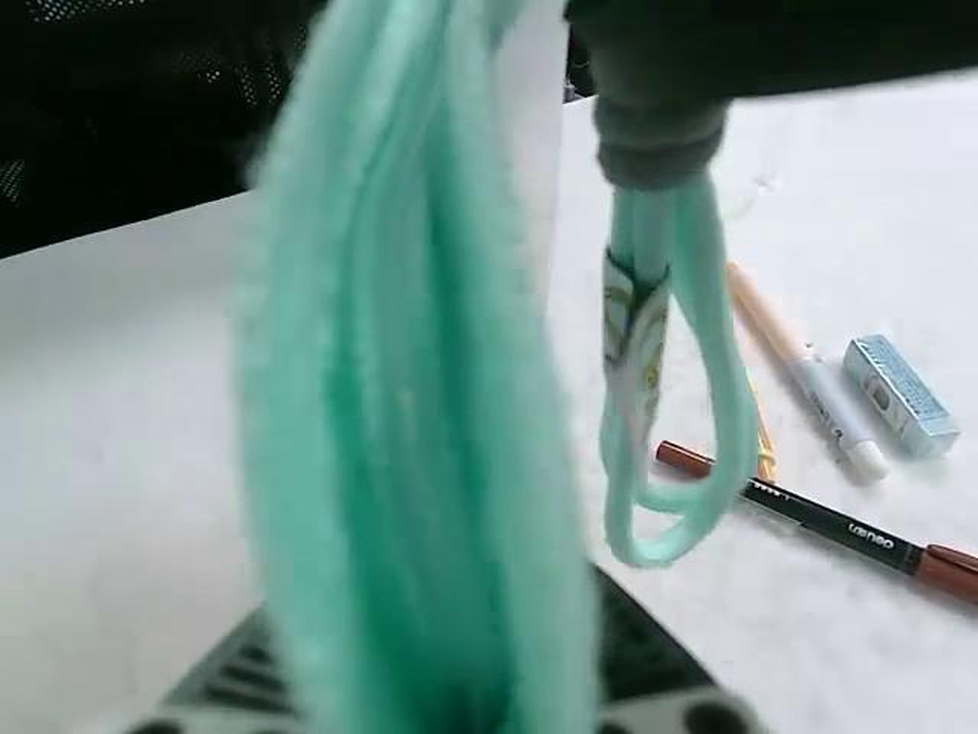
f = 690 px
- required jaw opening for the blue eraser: 2 centimeters.
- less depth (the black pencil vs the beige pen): The black pencil.
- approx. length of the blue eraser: 6 centimeters.
